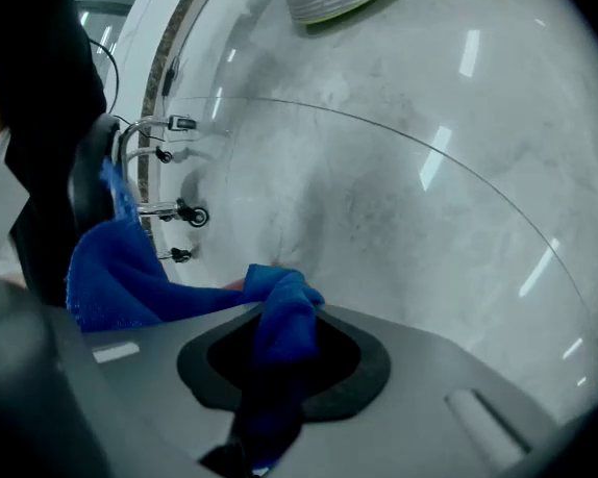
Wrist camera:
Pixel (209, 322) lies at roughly 72 mm from the camera.
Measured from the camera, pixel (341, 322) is 79 mm away.
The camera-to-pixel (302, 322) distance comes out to 81 mm.
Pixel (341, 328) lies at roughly 73 mm from the camera.
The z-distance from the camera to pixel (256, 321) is 85 mm.
